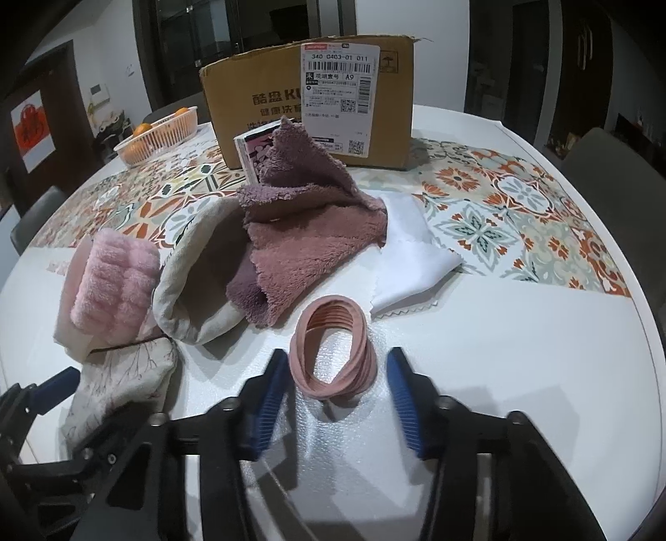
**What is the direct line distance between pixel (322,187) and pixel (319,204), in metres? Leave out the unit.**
0.013

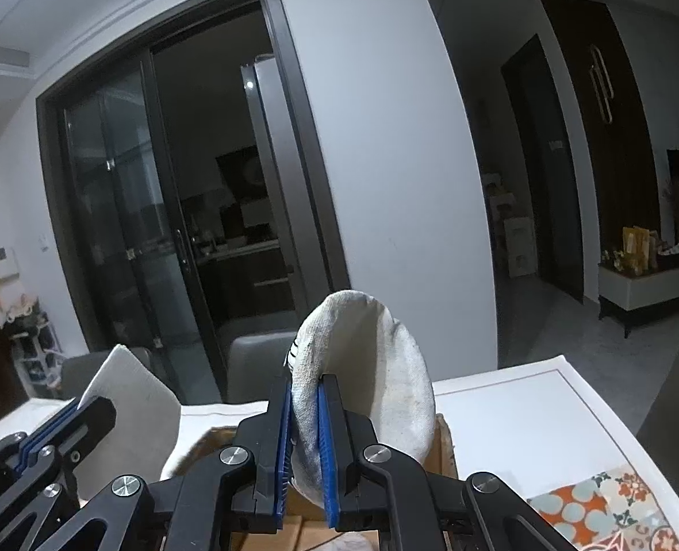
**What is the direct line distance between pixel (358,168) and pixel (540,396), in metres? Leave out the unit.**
1.050

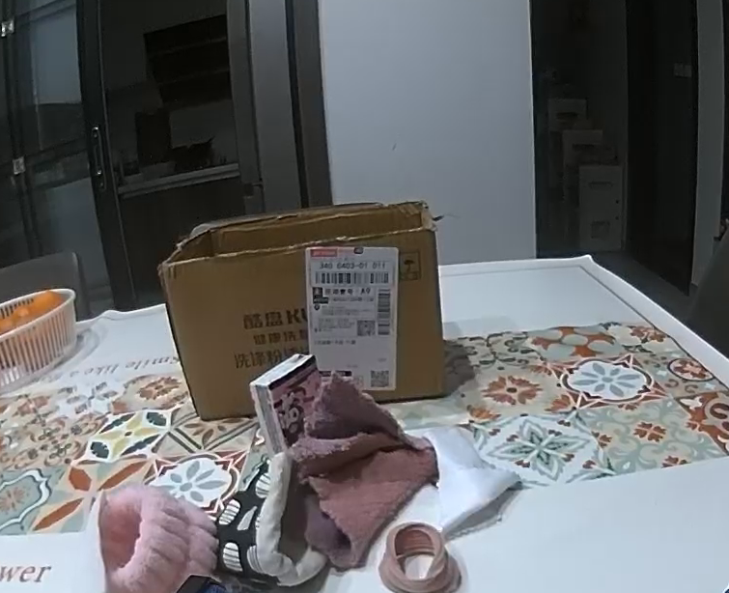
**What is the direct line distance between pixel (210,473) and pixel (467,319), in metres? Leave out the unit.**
0.368

